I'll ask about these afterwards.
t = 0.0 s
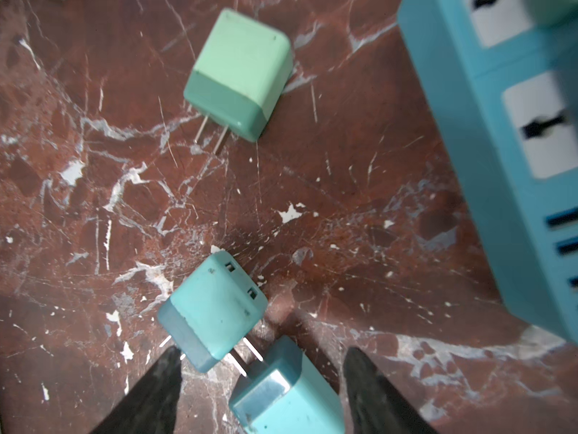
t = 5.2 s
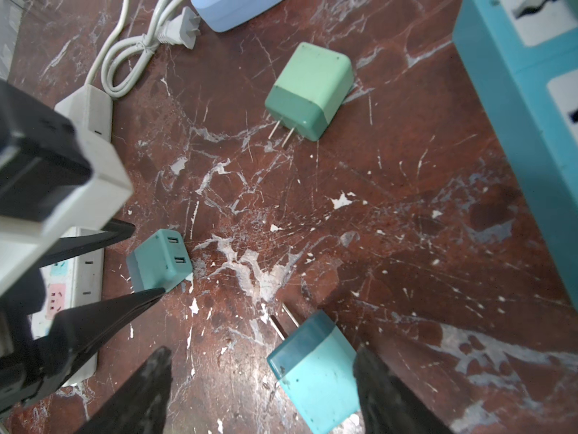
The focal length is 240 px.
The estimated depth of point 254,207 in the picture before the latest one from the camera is 144 mm.
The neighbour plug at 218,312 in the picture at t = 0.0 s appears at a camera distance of 120 mm.
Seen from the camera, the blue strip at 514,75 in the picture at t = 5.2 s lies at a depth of 118 mm.
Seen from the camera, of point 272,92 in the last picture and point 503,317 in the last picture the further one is point 272,92 in the last picture.
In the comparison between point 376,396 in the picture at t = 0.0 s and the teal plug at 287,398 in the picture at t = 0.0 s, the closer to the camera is point 376,396 in the picture at t = 0.0 s.
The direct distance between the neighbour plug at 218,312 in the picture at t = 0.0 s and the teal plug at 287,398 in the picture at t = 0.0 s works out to 50 mm.
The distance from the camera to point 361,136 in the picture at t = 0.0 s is 137 mm.
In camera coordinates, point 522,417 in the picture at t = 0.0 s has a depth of 132 mm.
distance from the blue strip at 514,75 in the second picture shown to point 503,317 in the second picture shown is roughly 104 mm
